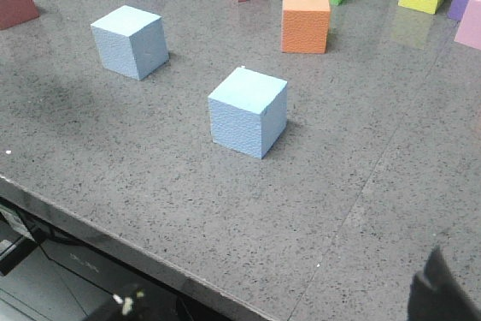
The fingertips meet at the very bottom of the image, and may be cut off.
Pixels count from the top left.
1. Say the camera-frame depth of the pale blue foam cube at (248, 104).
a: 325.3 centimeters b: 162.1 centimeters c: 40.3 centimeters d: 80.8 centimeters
c
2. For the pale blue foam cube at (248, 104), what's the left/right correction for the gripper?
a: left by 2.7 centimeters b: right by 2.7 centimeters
a
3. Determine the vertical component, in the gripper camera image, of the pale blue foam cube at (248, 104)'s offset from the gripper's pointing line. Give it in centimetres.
Up by 1.1 centimeters
